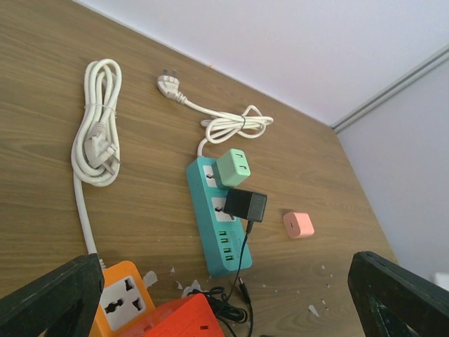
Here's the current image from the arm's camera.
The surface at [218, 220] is 3.1 centimetres above the tabletop.
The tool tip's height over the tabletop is 20.8 centimetres.
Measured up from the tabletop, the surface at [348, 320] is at 0.0 centimetres.
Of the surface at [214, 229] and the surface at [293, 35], the surface at [214, 229] is lower.
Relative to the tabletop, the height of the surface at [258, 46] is 8.6 centimetres.
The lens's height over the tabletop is 28.4 centimetres.
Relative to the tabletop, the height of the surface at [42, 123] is 0.0 centimetres.
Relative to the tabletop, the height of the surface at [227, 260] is 3.0 centimetres.
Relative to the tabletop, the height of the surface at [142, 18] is 1.8 centimetres.
